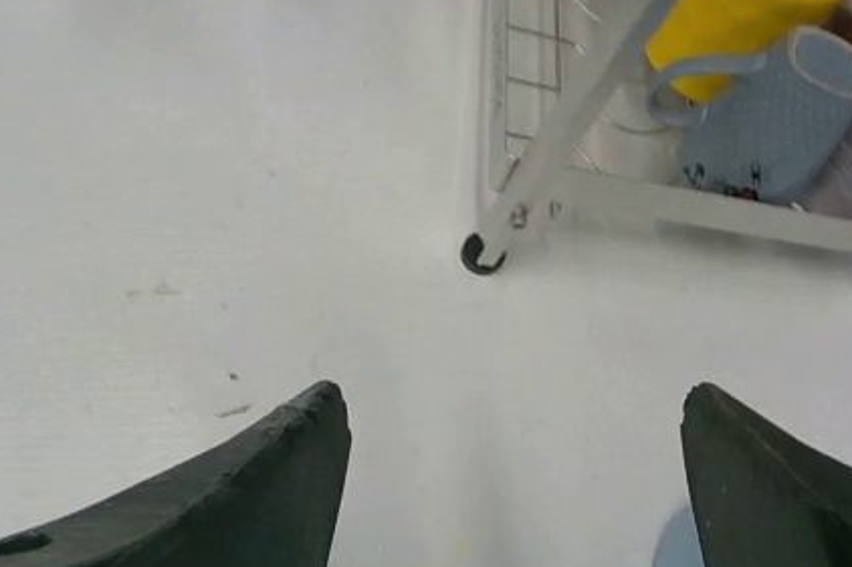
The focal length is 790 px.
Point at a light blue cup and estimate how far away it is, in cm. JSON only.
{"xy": [766, 136], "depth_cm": 37.1}
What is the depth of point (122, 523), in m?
0.082
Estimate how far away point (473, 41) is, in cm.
48.1
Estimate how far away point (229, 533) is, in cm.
8.9
